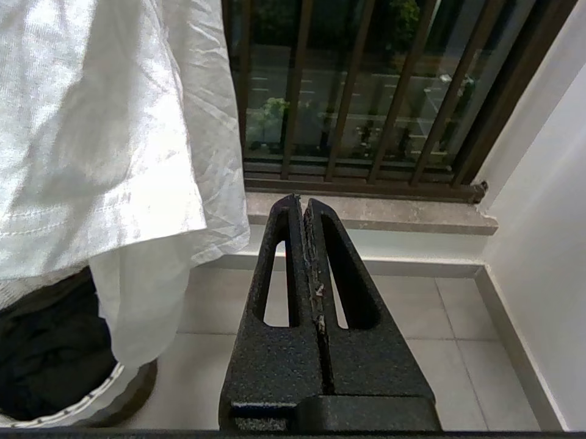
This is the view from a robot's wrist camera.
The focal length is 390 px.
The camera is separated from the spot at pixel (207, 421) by 974 millimetres.
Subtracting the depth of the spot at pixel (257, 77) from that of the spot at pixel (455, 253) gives 352 millimetres.
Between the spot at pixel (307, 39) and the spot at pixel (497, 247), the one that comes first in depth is the spot at pixel (307, 39).
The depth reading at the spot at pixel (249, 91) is 996 millimetres.
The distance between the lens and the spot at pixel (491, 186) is 1183 millimetres.
